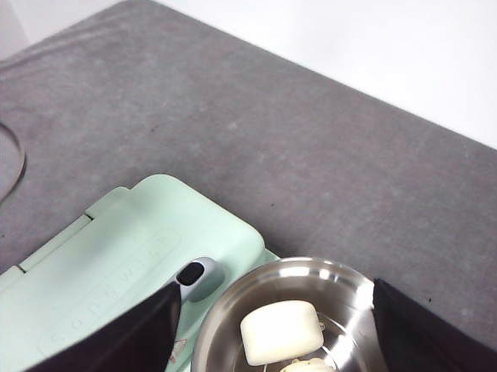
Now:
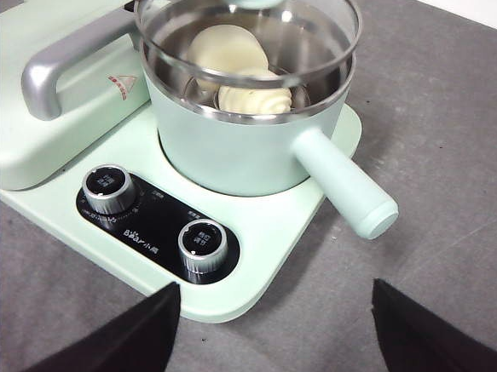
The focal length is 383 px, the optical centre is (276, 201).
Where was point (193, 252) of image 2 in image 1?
out of view
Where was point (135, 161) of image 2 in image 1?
out of view
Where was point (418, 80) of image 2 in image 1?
[488, 267]
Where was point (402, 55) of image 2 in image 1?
[469, 229]
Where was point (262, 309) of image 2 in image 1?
out of view
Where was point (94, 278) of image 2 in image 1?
out of view
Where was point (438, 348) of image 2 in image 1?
on the gripper
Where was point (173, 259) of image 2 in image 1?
out of view
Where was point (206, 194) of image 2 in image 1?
out of view
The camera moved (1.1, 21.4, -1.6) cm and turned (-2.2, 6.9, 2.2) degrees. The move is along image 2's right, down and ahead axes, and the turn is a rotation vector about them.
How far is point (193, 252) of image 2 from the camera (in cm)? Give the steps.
Match in image 1: out of view, so can't triangulate
Depth by eye ~ 25.4 cm
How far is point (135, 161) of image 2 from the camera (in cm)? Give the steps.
Match in image 1: out of view, so can't triangulate
Depth by eye ~ 31.7 cm
